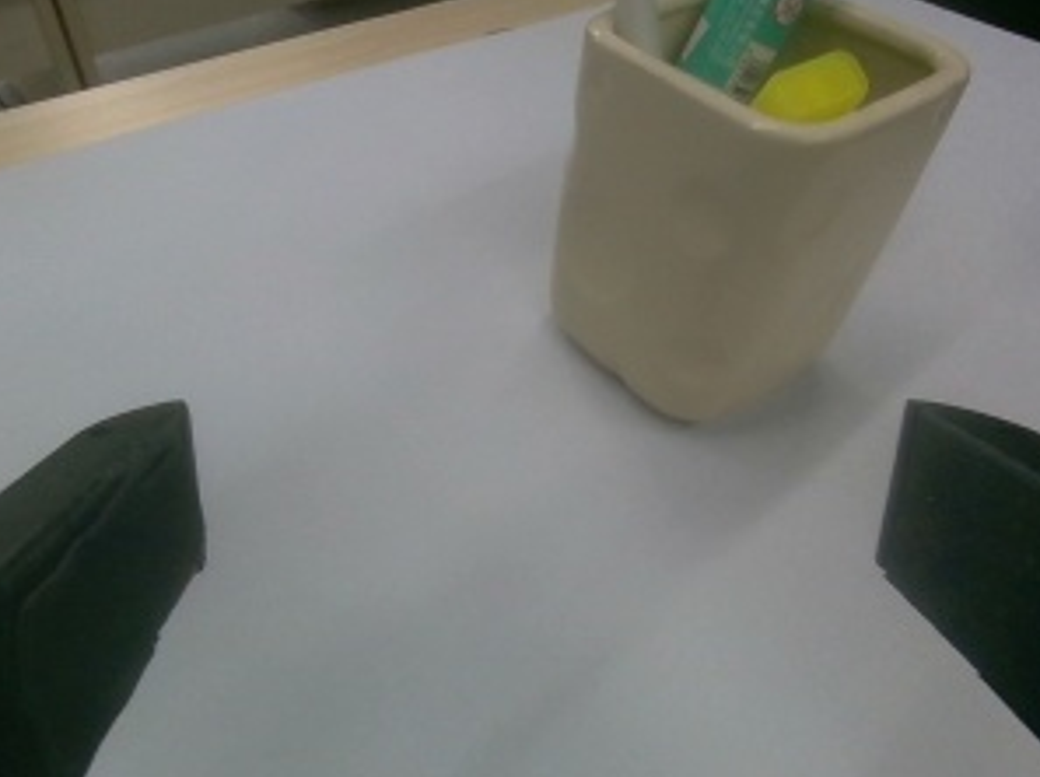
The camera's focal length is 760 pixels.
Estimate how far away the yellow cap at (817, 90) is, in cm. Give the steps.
Physical size ≈ 2.5 cm
Edges: (760, 111), (862, 74)
Size in the image = √((862 - 760)² + (111 - 74)²) = 109 px
Depth = focal length · physical size / size in the image = 760 · 2.5 / 109 = 17.4 cm
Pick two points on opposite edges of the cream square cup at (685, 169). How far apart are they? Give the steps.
Physical size ≈ 9.7 cm
Edges: (575, 114), (869, 261)
Size in the image = √((869 - 575)² + (261 - 114)²) = 329 px
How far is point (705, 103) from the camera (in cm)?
17.6
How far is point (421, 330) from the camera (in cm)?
27.6
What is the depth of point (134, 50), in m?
1.695
